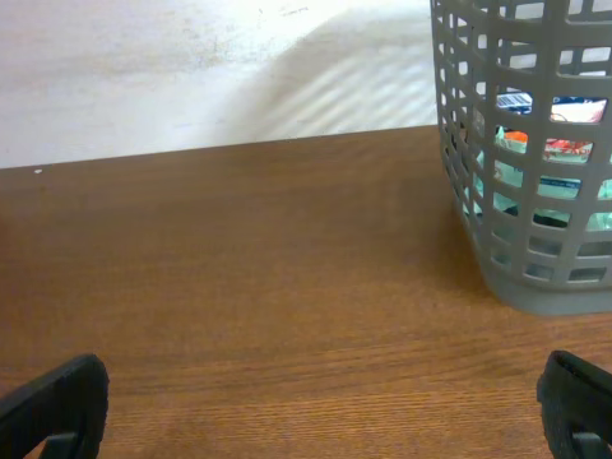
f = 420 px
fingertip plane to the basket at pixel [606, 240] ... 16.0 centimeters.
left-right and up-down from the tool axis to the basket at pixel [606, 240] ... 16.9 centimeters to the right / 4.7 centimeters down.
